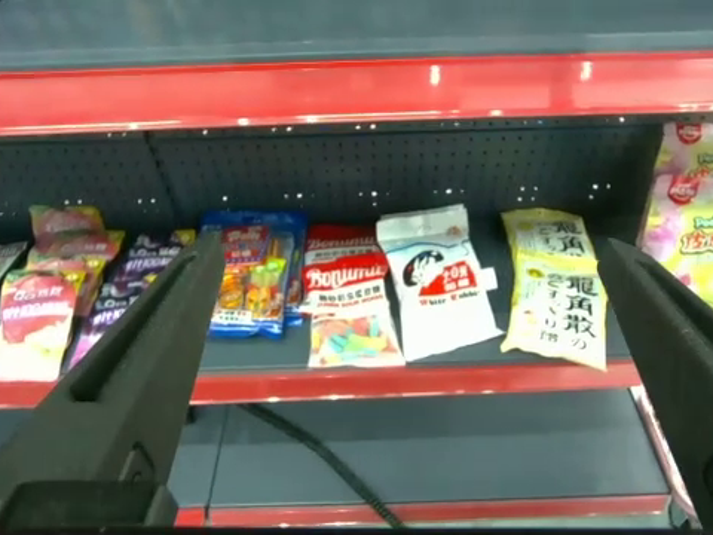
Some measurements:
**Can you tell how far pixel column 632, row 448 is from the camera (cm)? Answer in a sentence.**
The distance from the camera to pixel column 632, row 448 comes out to 92.8 cm.

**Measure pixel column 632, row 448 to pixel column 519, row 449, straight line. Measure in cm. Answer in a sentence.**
From pixel column 632, row 448 to pixel column 519, row 449 it is 22.5 cm.

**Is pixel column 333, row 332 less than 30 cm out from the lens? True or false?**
false

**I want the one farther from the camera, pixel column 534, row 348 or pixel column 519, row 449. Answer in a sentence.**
Of the two, pixel column 534, row 348 and pixel column 519, row 449, the farther is pixel column 519, row 449.

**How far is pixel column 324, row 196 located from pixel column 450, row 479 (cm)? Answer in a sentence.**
The actual distance between pixel column 324, row 196 and pixel column 450, row 479 is close to 57.9 cm.

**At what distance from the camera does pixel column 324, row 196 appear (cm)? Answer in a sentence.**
The camera is separated from pixel column 324, row 196 by 79.3 cm.

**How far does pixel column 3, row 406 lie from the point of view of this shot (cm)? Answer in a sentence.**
From the viewpoint of this photo, pixel column 3, row 406 is 65.7 cm away.

